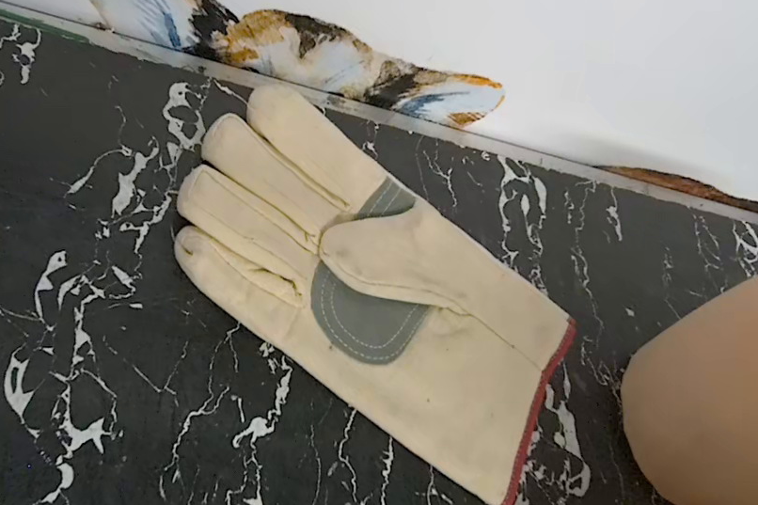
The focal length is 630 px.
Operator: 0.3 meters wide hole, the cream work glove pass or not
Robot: yes
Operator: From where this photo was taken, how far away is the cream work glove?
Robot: 0.360 meters
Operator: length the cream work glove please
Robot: 0.241 meters
